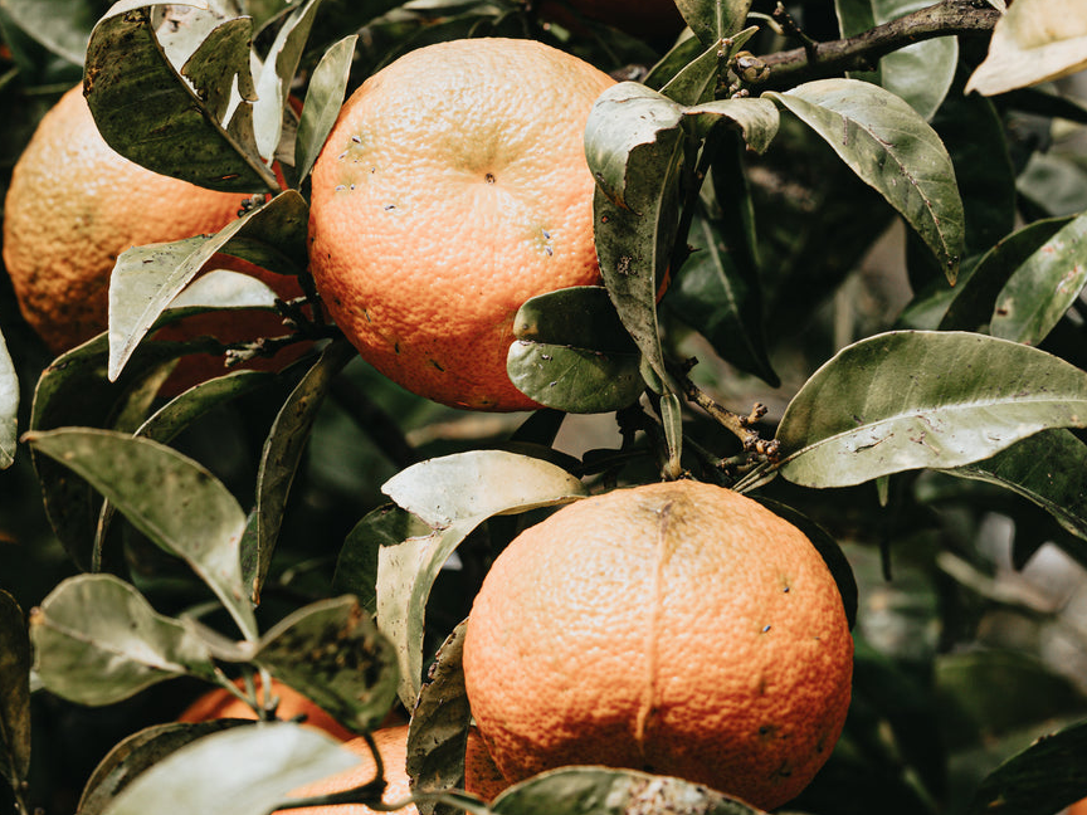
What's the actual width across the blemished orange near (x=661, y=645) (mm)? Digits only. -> 72
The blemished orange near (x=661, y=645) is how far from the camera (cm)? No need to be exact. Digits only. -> 35
